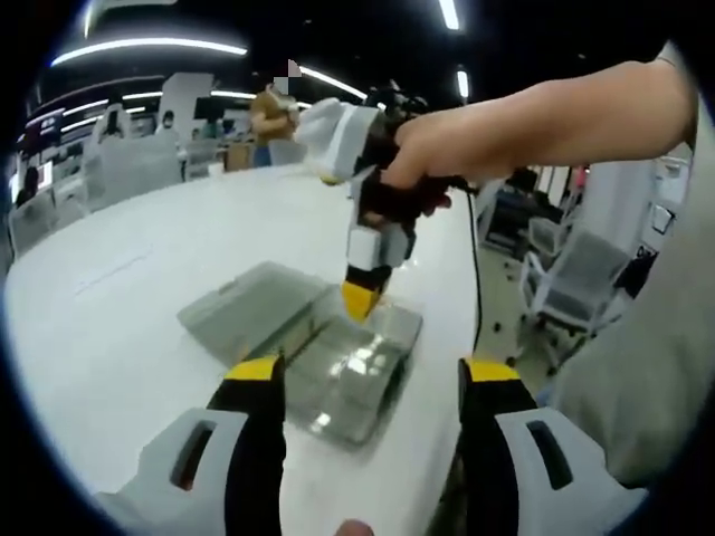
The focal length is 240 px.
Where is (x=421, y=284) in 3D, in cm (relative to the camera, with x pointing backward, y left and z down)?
(-40.4, -9.3, 4.4)

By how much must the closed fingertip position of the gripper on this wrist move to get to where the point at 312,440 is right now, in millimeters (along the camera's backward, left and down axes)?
(-30, 45, 104)

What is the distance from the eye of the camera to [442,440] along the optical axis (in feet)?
0.544

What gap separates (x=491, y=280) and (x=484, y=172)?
2.225 metres

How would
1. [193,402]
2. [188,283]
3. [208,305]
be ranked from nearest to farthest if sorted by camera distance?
[193,402]
[208,305]
[188,283]

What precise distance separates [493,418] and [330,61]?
506.2cm

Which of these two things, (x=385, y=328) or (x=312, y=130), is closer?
(x=312, y=130)

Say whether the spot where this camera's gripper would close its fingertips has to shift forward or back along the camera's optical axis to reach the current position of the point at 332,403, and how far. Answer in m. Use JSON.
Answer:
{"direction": "forward", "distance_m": 0.067}

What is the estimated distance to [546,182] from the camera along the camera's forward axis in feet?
9.473

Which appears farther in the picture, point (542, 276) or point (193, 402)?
point (542, 276)

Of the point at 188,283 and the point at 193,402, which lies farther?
the point at 188,283

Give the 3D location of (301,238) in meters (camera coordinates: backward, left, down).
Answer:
(-0.480, 0.140, -0.042)

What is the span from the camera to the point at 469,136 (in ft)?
0.422

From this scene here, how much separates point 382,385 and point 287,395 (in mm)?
96

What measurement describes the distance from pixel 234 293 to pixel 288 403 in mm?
161

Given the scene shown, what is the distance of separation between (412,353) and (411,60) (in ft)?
14.938

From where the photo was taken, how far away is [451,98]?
3701 millimetres

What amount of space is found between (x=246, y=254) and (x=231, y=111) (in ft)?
15.355

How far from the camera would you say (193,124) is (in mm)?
2582

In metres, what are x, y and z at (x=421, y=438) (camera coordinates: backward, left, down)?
(-0.168, -0.049, 0.165)

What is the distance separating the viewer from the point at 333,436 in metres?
0.162

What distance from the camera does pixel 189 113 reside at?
8.041 ft

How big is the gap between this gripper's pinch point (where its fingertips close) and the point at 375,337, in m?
0.161

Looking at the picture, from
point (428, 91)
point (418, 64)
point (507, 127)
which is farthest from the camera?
point (428, 91)

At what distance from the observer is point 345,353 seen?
250 millimetres

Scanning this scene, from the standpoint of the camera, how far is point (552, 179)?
2.779m

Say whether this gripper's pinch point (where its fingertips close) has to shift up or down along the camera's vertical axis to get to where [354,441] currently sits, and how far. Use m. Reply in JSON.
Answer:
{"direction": "down", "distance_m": 0.107}
